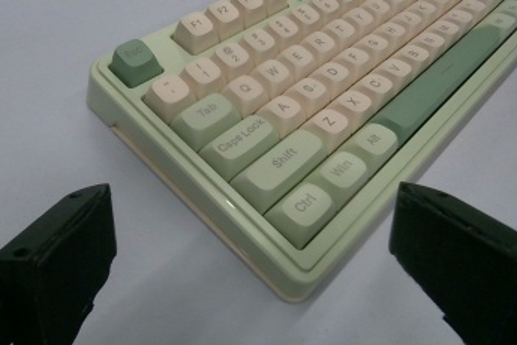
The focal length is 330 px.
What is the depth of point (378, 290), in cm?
13.1
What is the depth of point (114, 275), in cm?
13.0
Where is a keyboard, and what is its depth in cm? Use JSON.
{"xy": [283, 102], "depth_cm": 14.6}
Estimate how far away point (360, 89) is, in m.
0.156
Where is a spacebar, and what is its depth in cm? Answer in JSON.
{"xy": [414, 105], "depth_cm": 15.2}
